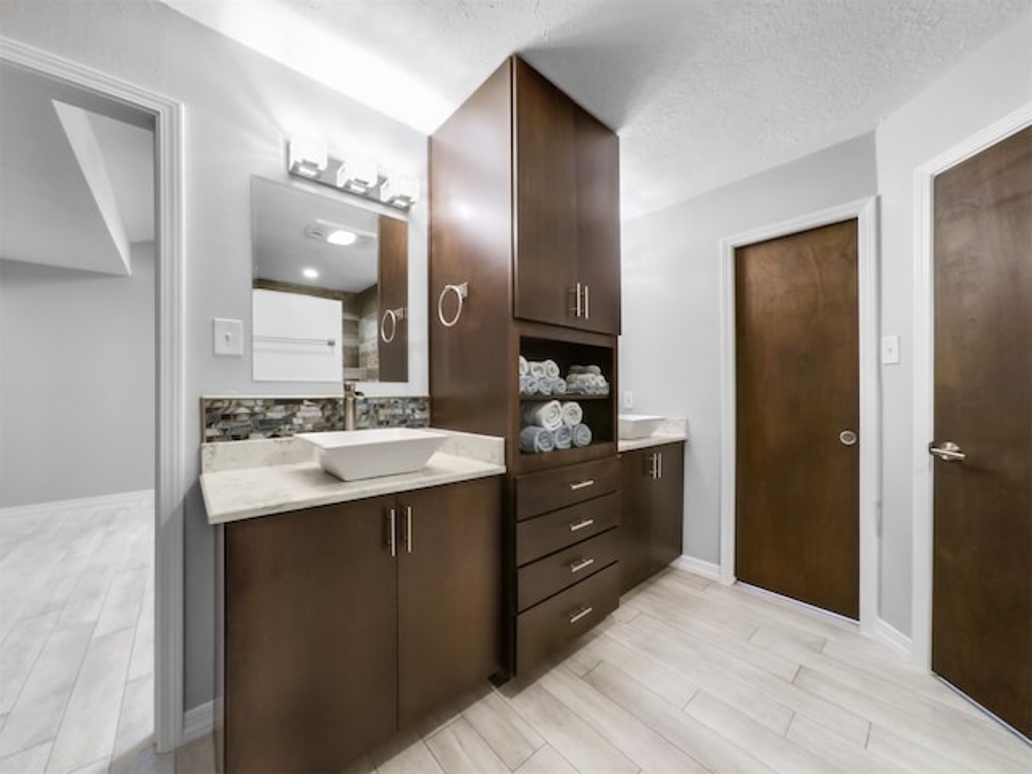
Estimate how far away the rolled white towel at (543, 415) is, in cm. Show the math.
Endpoints: (523, 415), (562, 415)
True size ≈ 17.1 cm
Apparent size = 562 - 523 = 39 px
Focal length ≈ 400 px
Depth = focal length * true size / apparent size = 400 * 17.1 / 39 = 175.4 cm
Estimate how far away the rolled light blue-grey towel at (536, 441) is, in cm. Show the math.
Endpoints: (519, 439), (553, 439)
True size ≈ 13.9 cm
Apparent size = 553 - 519 = 34 px
Depth = focal length * true size / apparent size = 400 * 13.9 / 34 = 163.5 cm
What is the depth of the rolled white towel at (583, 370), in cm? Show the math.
Endpoints: (568, 370), (601, 370)
True size ≈ 16.7 cm
Apparent size = 601 - 568 = 33 px
Depth = focal length * true size / apparent size = 400 * 16.7 / 33 = 202.4 cm
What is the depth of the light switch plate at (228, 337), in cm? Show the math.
Endpoints: (228, 318), (228, 356)
True size ≈ 13.3 cm
Apparent size = 356 - 318 = 38 px
Depth = focal length * true size / apparent size = 400 * 13.3 / 38 = 140.0 cm
